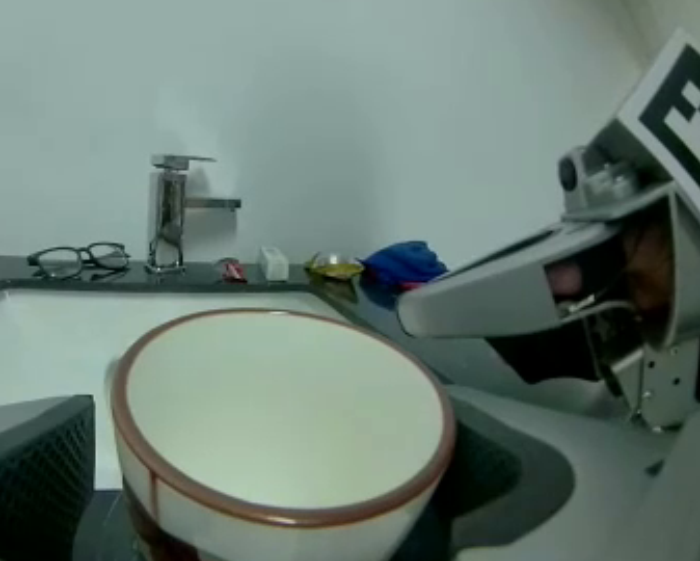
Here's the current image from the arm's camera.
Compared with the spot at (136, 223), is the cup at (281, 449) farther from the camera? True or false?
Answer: false
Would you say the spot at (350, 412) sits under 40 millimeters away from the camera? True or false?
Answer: false
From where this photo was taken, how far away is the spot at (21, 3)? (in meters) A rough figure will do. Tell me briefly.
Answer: Seen from the camera, the spot at (21, 3) lies at a depth of 0.19 meters.
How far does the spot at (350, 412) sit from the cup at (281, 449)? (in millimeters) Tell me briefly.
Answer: The estimated distance from the spot at (350, 412) to the cup at (281, 449) is 20 millimeters.
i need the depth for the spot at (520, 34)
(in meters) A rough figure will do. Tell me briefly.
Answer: The spot at (520, 34) appears at a camera distance of 0.81 meters.
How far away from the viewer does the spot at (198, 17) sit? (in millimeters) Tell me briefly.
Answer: The depth of the spot at (198, 17) is 359 millimeters.
